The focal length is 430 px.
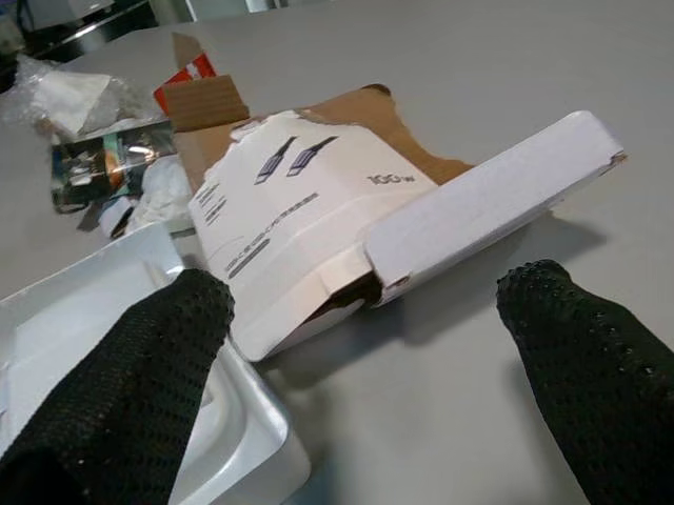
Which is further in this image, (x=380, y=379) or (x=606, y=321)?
(x=380, y=379)

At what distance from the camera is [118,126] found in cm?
34.4

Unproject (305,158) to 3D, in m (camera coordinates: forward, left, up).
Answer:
(0.191, 0.013, 0.040)

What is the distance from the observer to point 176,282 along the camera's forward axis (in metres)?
0.09

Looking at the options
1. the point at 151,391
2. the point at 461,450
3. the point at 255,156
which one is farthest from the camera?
the point at 255,156

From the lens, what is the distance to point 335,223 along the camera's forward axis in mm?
153

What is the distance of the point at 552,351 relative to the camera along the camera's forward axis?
0.08 m

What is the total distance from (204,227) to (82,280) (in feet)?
0.20

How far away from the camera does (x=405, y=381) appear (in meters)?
0.15

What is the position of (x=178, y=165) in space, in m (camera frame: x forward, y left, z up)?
(0.268, 0.098, 0.051)

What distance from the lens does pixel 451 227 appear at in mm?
136

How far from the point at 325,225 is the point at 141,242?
0.354ft

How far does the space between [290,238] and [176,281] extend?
70mm

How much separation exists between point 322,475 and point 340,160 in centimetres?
12.0

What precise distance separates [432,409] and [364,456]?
26 millimetres

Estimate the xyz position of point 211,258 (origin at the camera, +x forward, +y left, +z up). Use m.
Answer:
(0.180, 0.052, -0.005)

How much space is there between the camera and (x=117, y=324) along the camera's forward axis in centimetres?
7.2

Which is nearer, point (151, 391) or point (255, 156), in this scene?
point (151, 391)

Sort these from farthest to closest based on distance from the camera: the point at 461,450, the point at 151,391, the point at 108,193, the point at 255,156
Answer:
the point at 108,193, the point at 255,156, the point at 461,450, the point at 151,391

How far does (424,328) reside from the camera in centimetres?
16.1

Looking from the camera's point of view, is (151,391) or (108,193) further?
(108,193)

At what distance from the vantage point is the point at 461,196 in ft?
0.46
